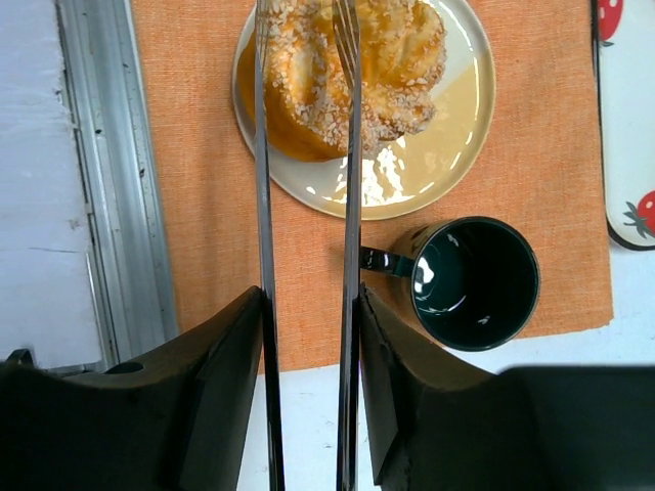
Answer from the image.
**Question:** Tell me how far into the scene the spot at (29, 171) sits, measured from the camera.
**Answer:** about 30.4 cm

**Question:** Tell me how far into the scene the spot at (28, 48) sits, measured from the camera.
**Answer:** about 29.7 cm

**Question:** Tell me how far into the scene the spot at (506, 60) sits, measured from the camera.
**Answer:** about 33.5 cm

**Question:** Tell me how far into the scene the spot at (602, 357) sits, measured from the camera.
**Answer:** about 37.7 cm

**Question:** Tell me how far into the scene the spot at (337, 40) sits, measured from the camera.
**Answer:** about 19.2 cm

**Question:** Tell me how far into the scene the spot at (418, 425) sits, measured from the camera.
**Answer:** about 5.6 cm

